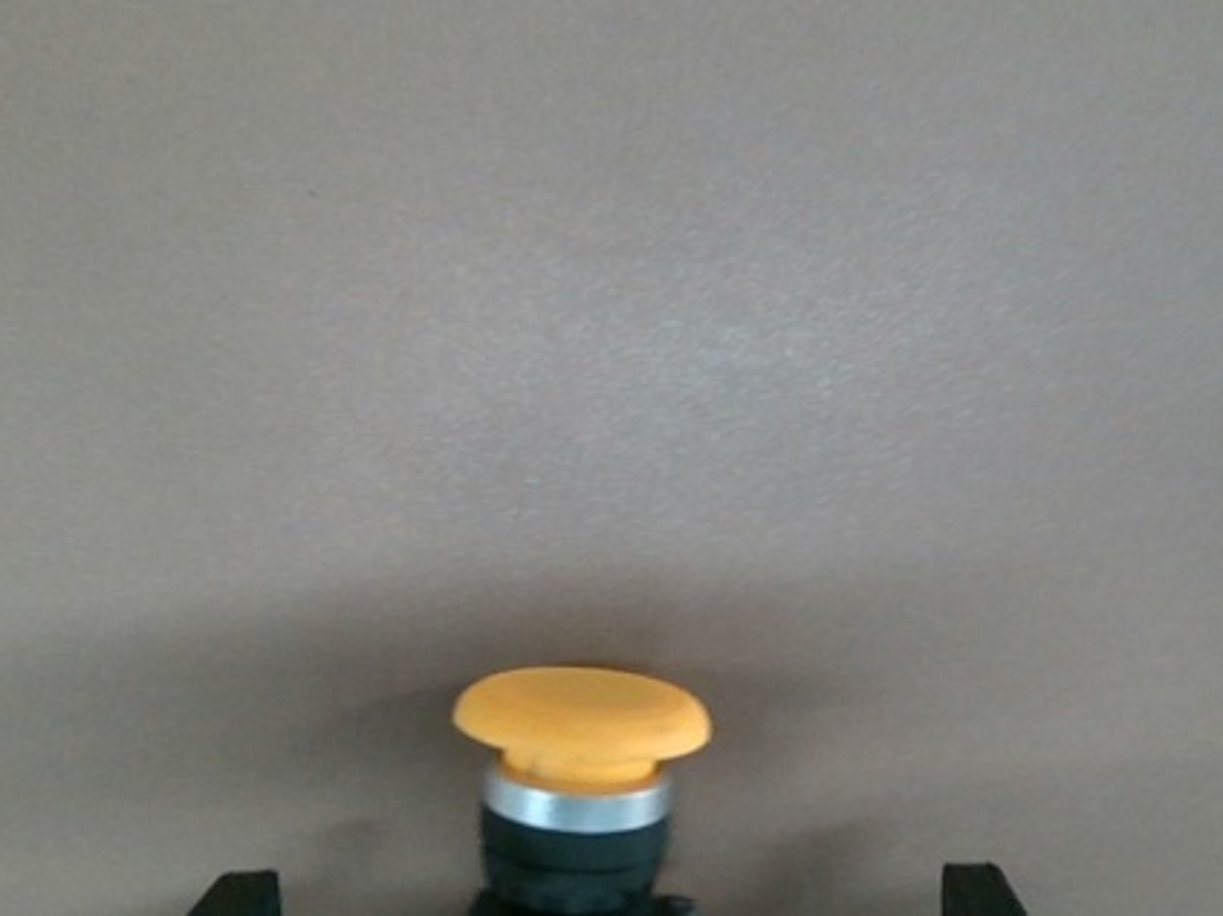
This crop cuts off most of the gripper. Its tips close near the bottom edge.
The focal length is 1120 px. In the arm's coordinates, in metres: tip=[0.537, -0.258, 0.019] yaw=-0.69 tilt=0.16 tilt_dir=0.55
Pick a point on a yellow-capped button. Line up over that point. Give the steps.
Yellow-capped button: pixel (573, 729)
Going straight down, the gripper lands at: (611, 886)
Error right in the image ≈ -0.005 m
Error up in the image ≈ 0.023 m
Image right, in the arm's axes = (cos(yaw), sin(yaw)) = (cos(-0.69), sin(-0.69)) = (0.771, -0.637)
Image up, in the arm's axes = (-sin(yaw), cos(yaw)) = (0.637, 0.771)
Move = error right × image right + error up × image up = -0.005 × (0.771, -0.637) + 0.023 × (0.637, 0.771) = (0.011, 0.021) m
Goal = tip + move = (0.537, -0.258) + (0.011, 0.021) = (0.548, -0.237) m
Length of the move = √(0.011² + 0.021²) = 0.024 m
Lined up already (within 0.02 m)? 0.024 ≥ 0.02, so no
